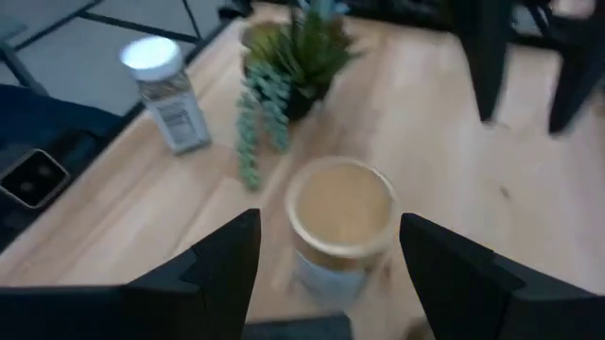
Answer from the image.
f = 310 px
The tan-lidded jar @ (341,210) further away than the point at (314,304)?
No
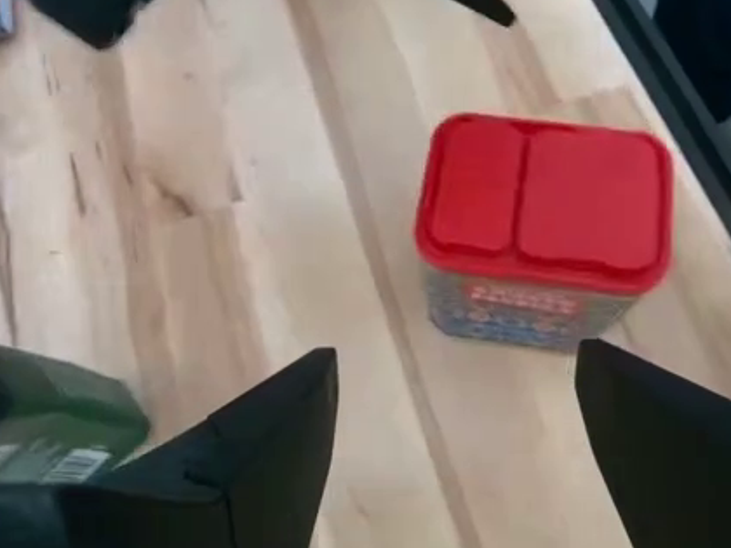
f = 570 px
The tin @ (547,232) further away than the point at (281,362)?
No
